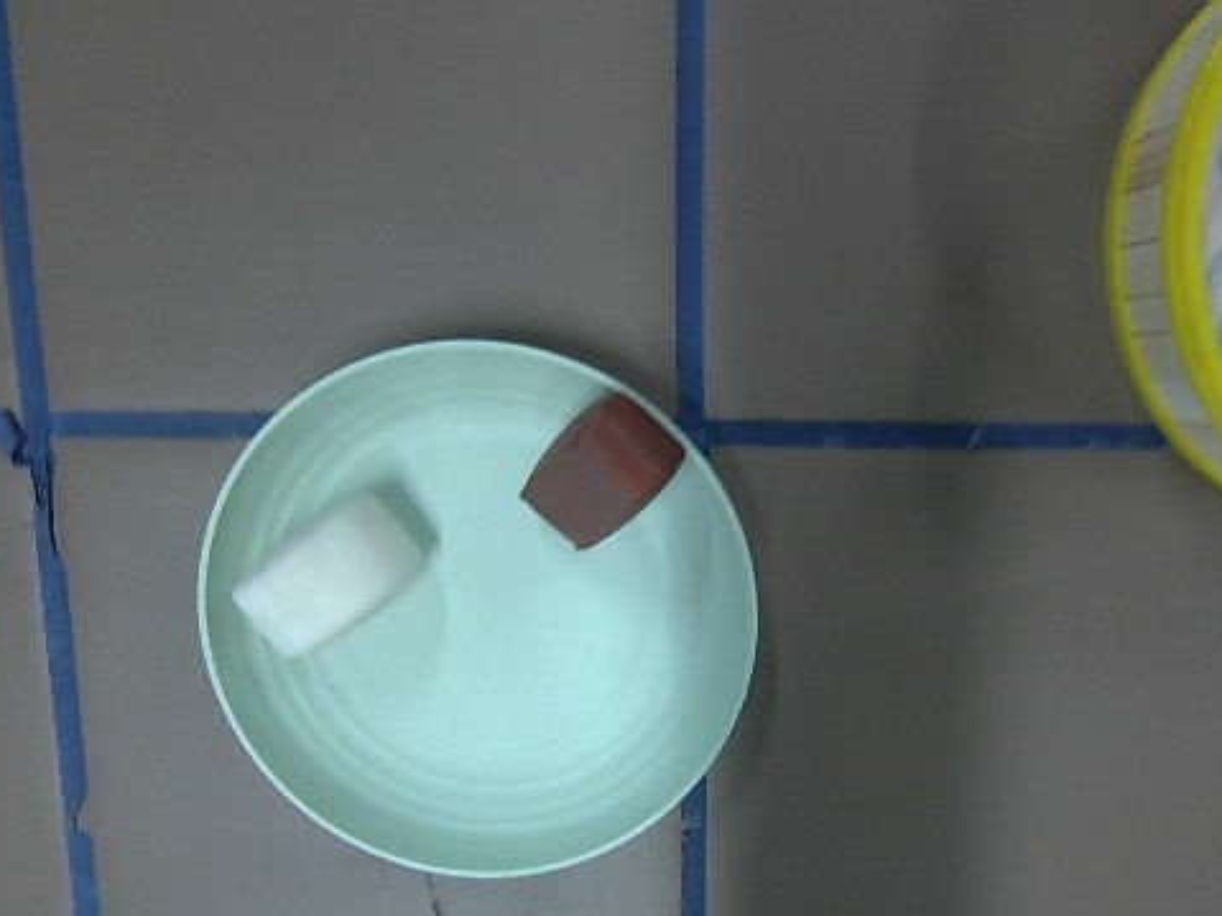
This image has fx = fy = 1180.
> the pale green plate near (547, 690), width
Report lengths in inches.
8 in.
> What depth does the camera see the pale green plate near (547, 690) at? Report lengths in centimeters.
45 cm.
